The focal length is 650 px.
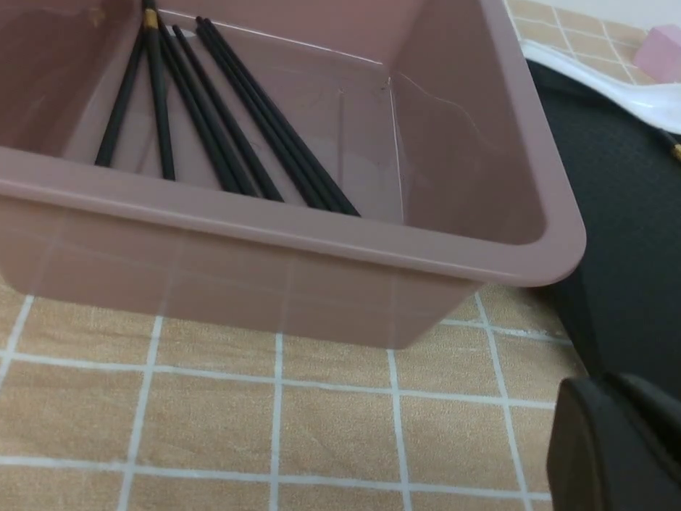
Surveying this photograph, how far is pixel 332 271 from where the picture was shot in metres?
0.21

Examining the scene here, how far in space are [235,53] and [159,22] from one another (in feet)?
0.16

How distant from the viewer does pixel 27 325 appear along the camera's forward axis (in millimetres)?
233

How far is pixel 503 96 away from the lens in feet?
0.91

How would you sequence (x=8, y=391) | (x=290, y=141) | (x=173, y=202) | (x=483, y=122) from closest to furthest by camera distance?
(x=173, y=202), (x=8, y=391), (x=483, y=122), (x=290, y=141)

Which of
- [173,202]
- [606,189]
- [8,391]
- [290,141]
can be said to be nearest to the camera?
[173,202]

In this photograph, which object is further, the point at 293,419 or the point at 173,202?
the point at 293,419

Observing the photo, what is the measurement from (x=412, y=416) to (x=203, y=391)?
0.08 meters

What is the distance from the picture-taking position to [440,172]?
1.045 feet

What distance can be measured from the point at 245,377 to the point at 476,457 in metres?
0.09

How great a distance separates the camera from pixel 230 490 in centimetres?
21.1

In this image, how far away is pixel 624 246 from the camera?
1.178 ft

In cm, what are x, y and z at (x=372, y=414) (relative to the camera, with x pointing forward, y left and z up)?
(24.5, -1.2, -6.0)

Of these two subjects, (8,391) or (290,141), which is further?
(290,141)

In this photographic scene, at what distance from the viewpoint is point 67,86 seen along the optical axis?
31.2 cm

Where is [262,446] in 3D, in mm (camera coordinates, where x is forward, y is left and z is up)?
(224, 27, -65)

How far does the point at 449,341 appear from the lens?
0.28 meters

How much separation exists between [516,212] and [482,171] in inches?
1.63

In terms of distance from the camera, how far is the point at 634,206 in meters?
0.39

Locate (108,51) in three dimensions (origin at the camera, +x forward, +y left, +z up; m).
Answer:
(0.364, 0.128, 0.112)

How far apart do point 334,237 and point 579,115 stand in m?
0.33

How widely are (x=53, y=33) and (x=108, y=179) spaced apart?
158mm

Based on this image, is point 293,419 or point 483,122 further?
point 483,122
